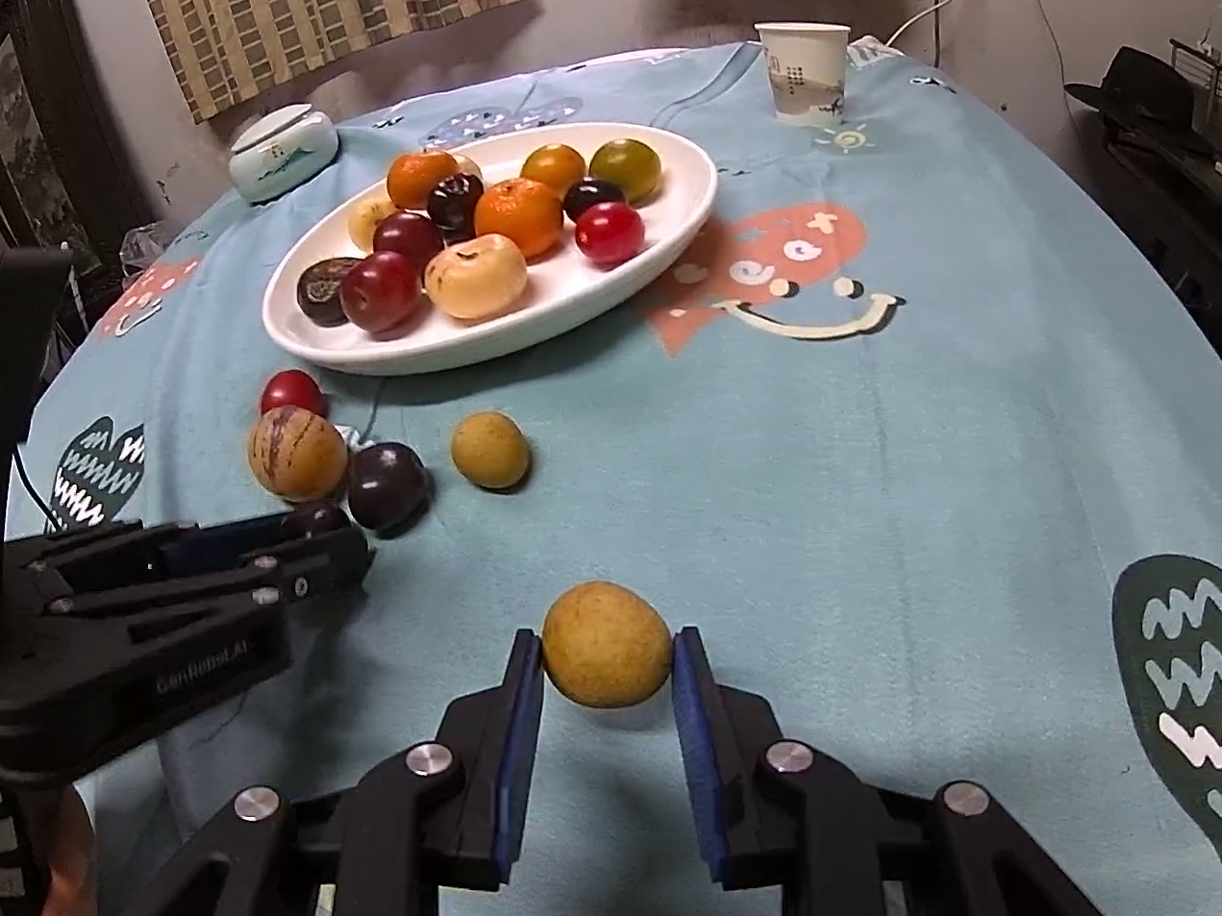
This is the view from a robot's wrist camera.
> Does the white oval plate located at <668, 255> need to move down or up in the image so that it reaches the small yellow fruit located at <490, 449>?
down
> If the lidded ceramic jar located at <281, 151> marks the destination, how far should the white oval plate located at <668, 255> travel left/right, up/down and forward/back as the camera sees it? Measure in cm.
38.6cm left, 28.1cm up and 26.6cm forward
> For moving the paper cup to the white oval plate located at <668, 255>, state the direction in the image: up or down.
down
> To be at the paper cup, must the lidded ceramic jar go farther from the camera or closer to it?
closer
